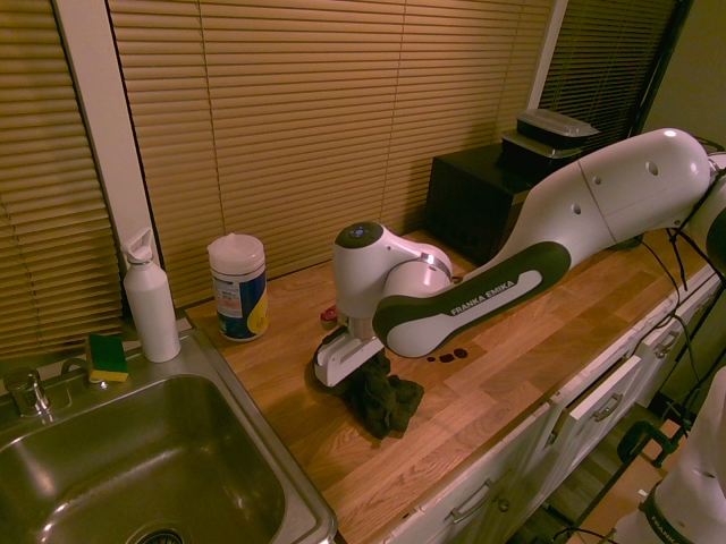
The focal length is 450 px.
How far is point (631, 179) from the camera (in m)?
0.479
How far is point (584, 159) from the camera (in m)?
0.524
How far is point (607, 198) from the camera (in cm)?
49.1
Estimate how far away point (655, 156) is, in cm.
47.1
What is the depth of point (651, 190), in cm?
47.4
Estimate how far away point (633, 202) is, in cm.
48.3
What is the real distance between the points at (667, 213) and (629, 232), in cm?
4.1
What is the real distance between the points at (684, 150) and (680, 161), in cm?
1.3
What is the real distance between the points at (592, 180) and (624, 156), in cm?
3.8
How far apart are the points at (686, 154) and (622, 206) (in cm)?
7.5
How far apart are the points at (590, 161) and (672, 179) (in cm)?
8.2
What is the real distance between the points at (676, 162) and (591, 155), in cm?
8.4
